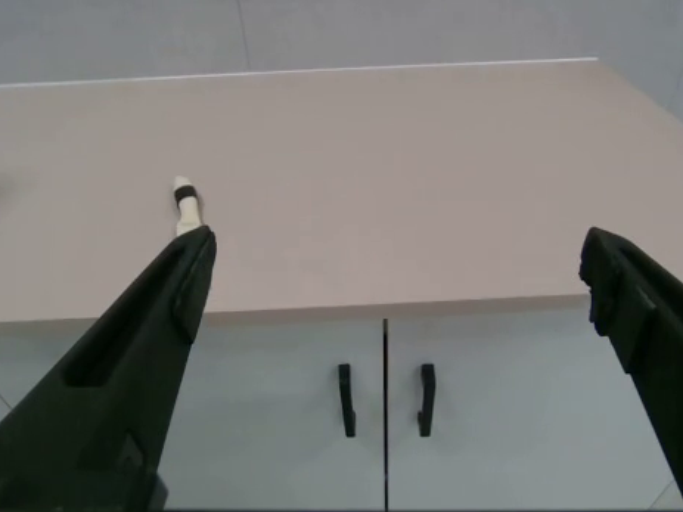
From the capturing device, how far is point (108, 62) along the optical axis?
852 millimetres

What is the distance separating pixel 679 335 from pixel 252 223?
1.361 ft

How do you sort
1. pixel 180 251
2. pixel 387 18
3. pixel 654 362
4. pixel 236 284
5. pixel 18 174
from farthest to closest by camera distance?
pixel 387 18
pixel 18 174
pixel 236 284
pixel 180 251
pixel 654 362

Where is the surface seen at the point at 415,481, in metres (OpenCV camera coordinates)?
(0.095, 0.291, 0.617)

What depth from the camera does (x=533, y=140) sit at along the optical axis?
564mm

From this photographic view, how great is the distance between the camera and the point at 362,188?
503mm

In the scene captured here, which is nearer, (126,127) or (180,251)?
(180,251)

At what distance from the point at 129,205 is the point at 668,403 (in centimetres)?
50.2

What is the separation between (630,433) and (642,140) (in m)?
0.34

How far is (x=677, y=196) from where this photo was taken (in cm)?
47.4

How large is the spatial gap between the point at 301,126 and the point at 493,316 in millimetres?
347

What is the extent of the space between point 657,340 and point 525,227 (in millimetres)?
377

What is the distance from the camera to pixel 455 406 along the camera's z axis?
19.76 inches

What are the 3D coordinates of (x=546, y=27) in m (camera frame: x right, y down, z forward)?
(0.359, -0.400, 0.818)

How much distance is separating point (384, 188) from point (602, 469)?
46.4cm

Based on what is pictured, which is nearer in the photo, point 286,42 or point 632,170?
point 632,170

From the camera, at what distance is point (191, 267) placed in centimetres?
11.2

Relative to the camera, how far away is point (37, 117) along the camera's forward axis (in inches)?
26.39

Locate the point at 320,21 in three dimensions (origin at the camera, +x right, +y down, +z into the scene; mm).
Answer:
(-34, -396, 811)

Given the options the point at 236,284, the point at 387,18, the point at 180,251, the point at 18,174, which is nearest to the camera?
the point at 180,251

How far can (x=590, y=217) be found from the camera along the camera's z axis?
453 millimetres

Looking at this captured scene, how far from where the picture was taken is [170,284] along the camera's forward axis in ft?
0.34

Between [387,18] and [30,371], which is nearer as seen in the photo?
[30,371]
